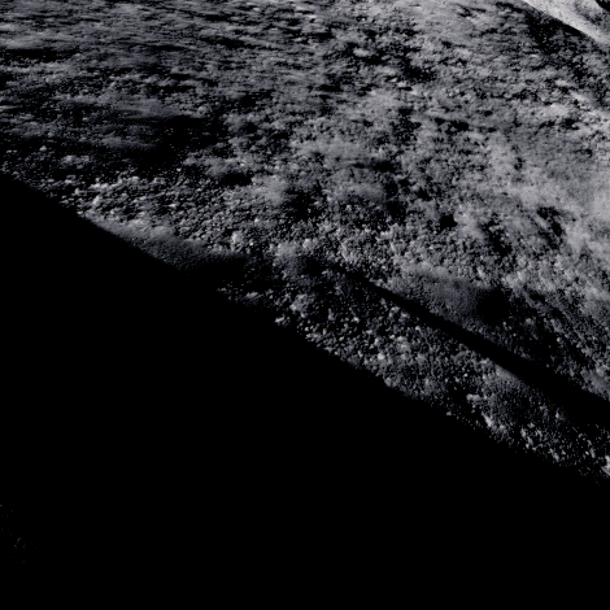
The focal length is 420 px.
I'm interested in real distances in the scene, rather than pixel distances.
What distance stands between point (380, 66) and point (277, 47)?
461cm

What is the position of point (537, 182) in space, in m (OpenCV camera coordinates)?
(6.66, -3.58, 12.45)

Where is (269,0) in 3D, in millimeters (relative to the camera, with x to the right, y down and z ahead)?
(-1456, -12071, 15994)

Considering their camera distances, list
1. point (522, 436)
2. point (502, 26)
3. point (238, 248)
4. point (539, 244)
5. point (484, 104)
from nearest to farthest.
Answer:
point (522, 436) < point (238, 248) < point (539, 244) < point (484, 104) < point (502, 26)

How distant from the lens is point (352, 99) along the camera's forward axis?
37.9ft

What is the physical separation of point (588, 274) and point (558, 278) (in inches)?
49.5

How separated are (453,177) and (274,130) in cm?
460

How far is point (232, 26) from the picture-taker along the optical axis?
1269 cm

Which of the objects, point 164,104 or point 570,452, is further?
point 164,104

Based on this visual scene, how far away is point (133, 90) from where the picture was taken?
7332 millimetres

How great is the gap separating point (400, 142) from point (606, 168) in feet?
34.2

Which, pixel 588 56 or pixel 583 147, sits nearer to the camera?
pixel 583 147

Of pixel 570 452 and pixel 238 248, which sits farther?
pixel 238 248

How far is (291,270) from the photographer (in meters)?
4.87

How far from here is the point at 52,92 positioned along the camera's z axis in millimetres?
6318

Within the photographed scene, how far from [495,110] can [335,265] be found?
15.1 metres

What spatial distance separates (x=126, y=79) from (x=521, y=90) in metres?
18.9

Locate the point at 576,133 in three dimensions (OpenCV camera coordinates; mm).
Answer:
(11353, -7297, 18217)

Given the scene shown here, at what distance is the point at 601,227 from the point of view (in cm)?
1165

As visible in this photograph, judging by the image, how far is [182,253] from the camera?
172 inches

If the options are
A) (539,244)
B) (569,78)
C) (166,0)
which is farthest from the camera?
(569,78)

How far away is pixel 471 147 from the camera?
1248cm

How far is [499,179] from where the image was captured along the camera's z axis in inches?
443
